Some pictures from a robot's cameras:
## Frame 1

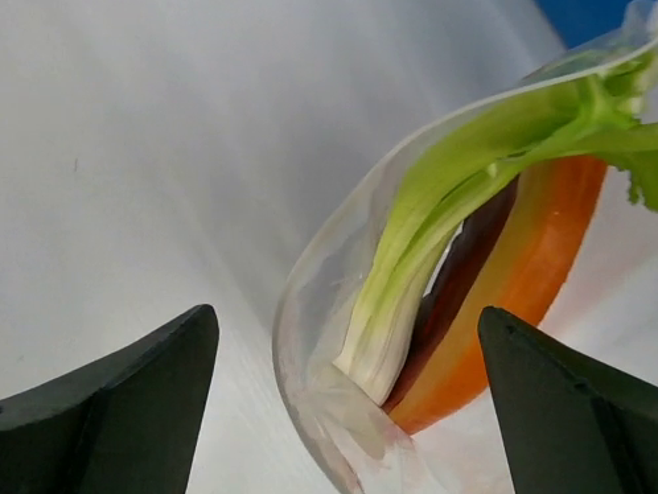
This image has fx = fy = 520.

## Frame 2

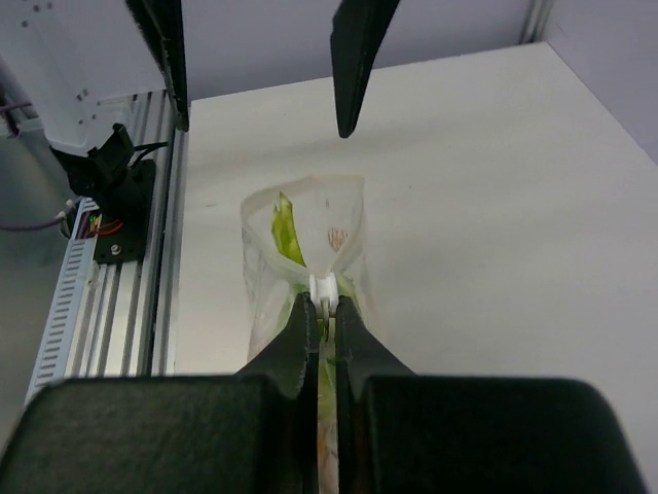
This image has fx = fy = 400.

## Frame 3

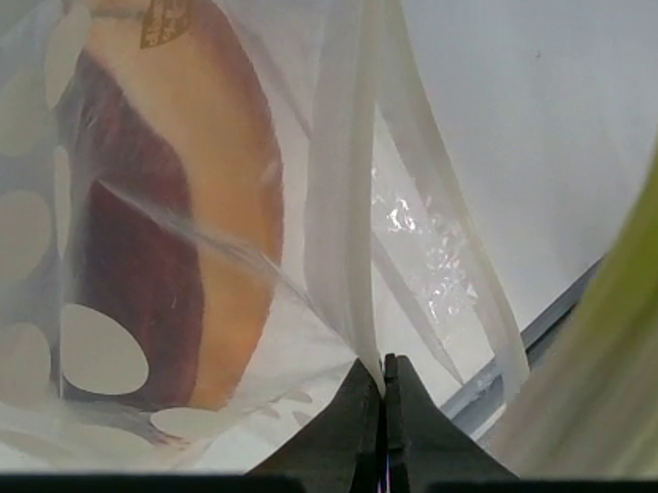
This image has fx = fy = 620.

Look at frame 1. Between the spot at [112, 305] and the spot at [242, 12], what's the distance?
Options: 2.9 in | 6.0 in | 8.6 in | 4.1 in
8.6 in

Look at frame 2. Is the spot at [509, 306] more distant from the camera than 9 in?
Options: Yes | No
Yes

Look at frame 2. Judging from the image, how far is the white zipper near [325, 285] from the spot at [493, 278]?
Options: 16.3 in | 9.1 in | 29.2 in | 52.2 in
16.3 in

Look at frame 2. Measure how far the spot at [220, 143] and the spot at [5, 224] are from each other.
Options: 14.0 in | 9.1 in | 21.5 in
14.0 in

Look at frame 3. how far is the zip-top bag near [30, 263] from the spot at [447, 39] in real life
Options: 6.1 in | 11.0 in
11.0 in

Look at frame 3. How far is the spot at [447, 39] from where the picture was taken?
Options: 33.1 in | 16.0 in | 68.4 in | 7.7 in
16.0 in

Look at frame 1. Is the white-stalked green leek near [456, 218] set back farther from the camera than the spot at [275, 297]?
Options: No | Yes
No

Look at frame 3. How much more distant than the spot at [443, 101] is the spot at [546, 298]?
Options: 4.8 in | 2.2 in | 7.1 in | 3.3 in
3.3 in

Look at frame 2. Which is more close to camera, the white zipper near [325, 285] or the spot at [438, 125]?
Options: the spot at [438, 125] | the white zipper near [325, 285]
the white zipper near [325, 285]

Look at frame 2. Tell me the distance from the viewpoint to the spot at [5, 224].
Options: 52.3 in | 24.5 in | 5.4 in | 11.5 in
24.5 in

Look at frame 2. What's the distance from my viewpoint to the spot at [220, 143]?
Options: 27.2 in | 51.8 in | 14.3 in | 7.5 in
27.2 in

